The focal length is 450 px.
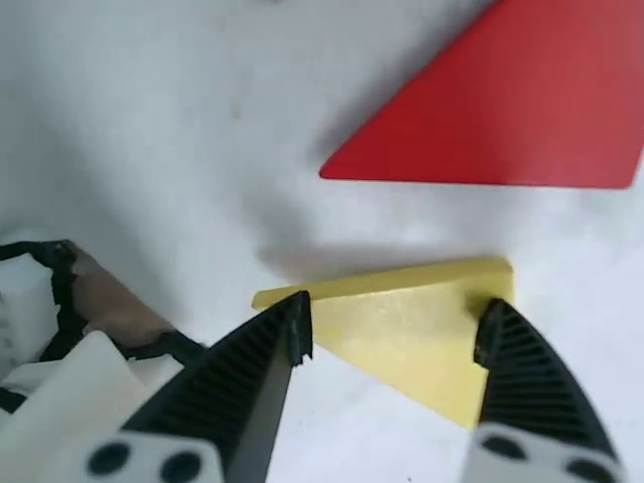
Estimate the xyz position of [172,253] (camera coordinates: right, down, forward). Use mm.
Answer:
(-47, 3, 134)

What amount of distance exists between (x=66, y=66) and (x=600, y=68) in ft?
0.396

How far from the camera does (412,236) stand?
120mm

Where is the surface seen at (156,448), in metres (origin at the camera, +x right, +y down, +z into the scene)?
(-0.029, 0.034, 0.074)

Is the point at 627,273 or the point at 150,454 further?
the point at 627,273

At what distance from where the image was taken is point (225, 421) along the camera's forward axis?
0.085 m

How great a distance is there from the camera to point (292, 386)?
6.01 inches

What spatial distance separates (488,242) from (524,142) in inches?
1.19

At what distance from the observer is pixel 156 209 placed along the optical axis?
12.8cm

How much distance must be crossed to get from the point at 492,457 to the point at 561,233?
63 millimetres

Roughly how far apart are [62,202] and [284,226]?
0.214 feet

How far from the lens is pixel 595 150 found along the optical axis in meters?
0.095

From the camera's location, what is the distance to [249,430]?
3.37 inches

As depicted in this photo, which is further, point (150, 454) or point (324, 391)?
point (324, 391)

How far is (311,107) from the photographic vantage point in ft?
0.356

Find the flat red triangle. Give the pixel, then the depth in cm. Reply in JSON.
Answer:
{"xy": [513, 112], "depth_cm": 9.4}

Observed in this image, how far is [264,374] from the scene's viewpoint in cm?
9.8

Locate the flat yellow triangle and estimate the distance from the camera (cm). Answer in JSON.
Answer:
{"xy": [423, 352], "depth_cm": 13.1}

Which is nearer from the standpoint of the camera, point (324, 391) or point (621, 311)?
point (621, 311)
